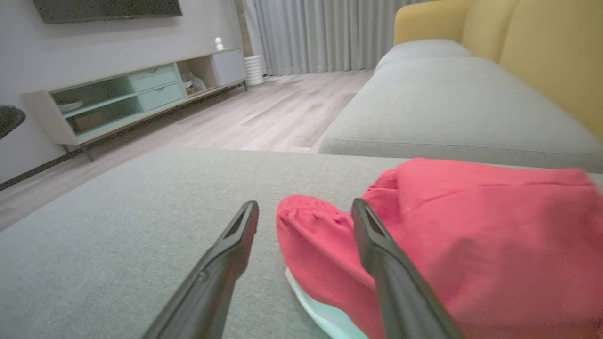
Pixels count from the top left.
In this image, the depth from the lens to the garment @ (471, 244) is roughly 0.109 meters.
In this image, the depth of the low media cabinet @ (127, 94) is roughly 1.768 meters.
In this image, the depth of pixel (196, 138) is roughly 1.684 meters.
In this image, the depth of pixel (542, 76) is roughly 0.671 meters.
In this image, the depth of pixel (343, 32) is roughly 3.062 meters.
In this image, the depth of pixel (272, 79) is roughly 3.408 meters.
